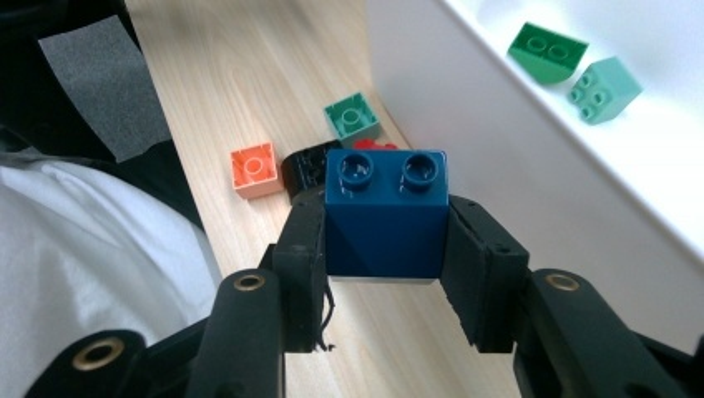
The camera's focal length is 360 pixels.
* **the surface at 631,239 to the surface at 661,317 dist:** 2.9 cm
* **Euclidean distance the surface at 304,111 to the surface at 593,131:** 21.8 cm
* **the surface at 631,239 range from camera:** 10.5 cm
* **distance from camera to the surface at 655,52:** 24.3 cm
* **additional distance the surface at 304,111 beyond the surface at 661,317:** 18.5 cm
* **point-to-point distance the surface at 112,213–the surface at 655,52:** 42.5 cm
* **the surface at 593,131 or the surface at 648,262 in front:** The surface at 648,262
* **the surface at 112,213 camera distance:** 30.0 cm
